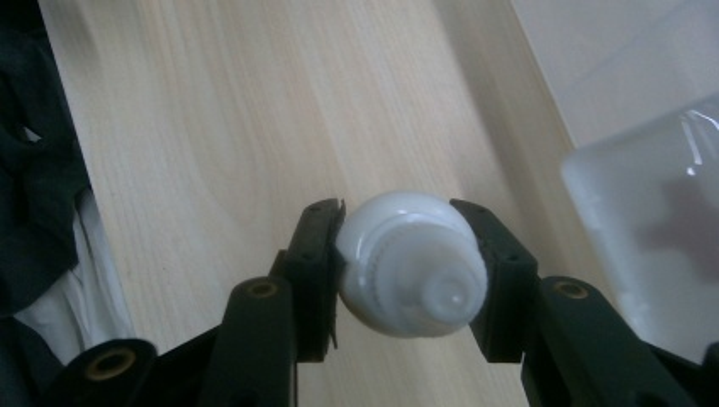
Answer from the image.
Set the gripper width for the small white rounded plastic bottle near (411, 262): how wide is it? 1.2in
Estimate the distance between the camera and the box near (652, 246). 4.2in
If I'm looking through this camera, how far away is the small white rounded plastic bottle near (411, 262)? 2.8in
